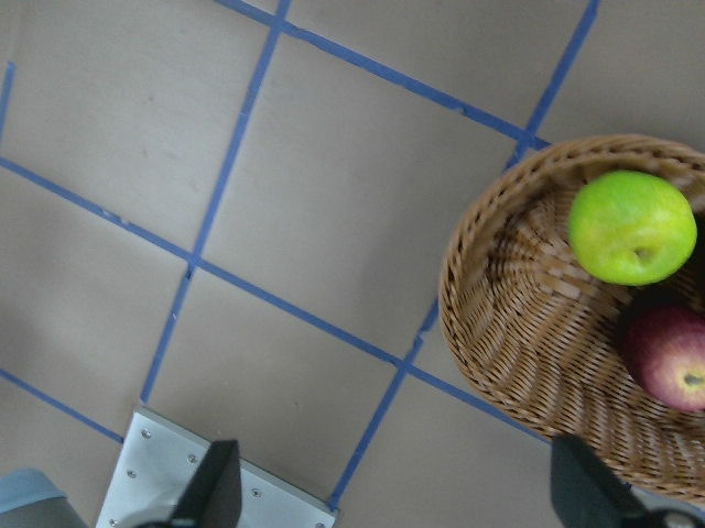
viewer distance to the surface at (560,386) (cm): 45.4
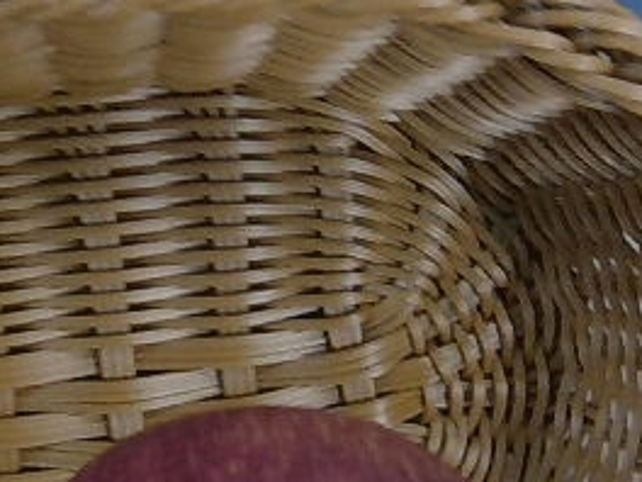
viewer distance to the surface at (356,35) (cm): 22.4
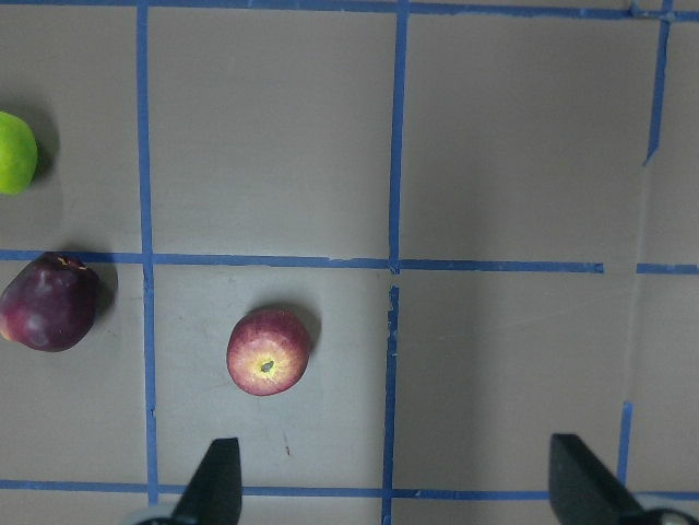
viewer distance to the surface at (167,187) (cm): 48.5
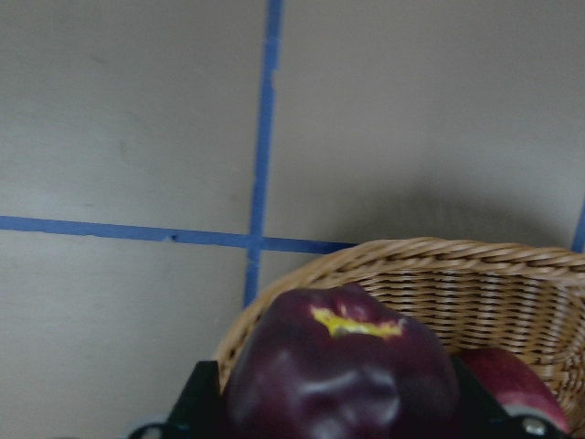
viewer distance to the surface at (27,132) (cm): 28.0
